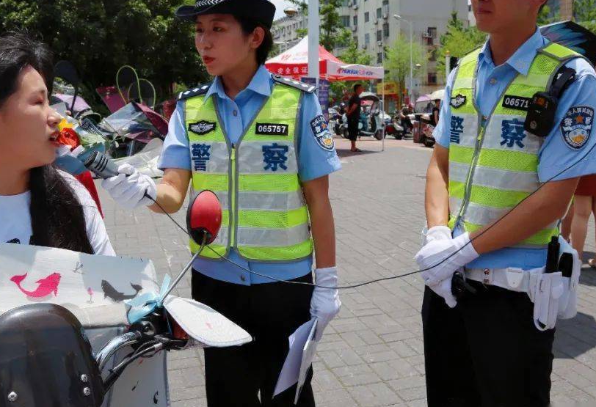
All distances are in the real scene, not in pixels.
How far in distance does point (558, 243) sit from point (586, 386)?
1877 millimetres

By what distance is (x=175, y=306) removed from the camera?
1486 millimetres

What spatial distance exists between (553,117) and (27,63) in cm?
161

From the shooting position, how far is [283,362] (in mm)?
2358

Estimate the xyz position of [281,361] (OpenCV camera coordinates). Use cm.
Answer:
(-6, 59, 238)

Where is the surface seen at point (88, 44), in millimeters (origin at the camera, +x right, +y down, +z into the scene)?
(-5581, -4241, 16525)

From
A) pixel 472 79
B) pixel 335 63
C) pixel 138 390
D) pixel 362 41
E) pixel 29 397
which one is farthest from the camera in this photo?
pixel 362 41

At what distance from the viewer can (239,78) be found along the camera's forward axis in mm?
2424

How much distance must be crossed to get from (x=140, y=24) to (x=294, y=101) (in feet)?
51.5

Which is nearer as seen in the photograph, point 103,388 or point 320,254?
point 103,388

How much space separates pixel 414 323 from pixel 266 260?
2.60 metres

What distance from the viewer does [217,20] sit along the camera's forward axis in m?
2.28

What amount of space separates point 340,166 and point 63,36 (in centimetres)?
1580

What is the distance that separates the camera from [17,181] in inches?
74.6

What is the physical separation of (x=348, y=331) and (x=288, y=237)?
231 cm

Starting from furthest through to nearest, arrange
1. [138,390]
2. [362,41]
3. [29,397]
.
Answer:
[362,41] > [138,390] > [29,397]

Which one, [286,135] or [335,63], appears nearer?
[286,135]

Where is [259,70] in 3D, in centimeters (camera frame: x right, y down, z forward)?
(-15, -51, 241)

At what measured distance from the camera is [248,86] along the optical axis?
238 centimetres

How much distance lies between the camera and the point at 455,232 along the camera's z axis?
2327 mm

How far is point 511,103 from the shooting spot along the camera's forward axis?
2112mm

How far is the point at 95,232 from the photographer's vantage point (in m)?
2.06

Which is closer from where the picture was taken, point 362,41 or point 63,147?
point 63,147
